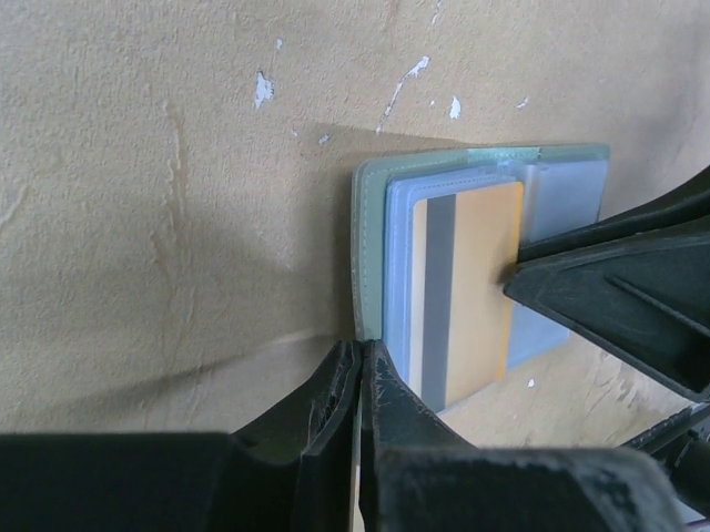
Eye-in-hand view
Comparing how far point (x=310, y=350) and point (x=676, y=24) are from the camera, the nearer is point (x=310, y=350).
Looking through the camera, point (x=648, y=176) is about 10.2 inches away.
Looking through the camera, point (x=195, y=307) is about 5.4 inches away.
